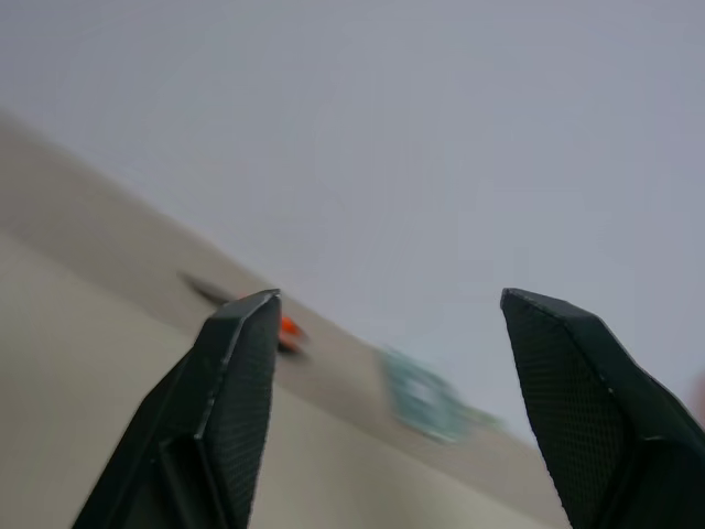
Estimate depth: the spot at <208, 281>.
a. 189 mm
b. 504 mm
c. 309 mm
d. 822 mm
b.
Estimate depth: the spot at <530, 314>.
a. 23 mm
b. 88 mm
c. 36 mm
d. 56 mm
b.
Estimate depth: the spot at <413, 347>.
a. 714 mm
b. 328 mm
a.
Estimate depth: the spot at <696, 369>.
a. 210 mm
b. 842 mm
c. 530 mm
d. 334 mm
b.
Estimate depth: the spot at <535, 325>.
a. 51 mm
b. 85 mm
b.
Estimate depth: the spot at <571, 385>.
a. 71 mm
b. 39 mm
a.
